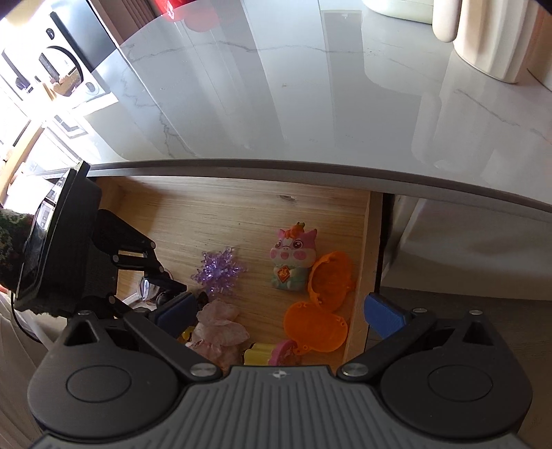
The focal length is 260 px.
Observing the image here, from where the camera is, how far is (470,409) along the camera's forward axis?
0.03 meters

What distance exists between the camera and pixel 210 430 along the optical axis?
0.123 feet

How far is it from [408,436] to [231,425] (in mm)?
35

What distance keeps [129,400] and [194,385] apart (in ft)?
0.06

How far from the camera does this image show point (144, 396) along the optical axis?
4.3 cm

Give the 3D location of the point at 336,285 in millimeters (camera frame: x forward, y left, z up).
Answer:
(237, -52, -44)

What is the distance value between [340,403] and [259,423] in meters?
0.02

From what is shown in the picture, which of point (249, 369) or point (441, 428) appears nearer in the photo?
point (441, 428)

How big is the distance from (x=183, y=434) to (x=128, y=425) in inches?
0.46

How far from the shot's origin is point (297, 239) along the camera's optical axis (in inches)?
9.96

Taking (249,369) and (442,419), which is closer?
(442,419)

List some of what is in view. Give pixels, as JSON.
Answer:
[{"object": "drawer", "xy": [242, 204]}]

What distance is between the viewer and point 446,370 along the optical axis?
1.93 inches

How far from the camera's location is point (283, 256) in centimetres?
25.0

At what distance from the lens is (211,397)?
47mm

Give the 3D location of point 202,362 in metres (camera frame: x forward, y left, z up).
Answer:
(0.060, 0.021, -0.033)

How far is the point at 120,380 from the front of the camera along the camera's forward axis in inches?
1.79
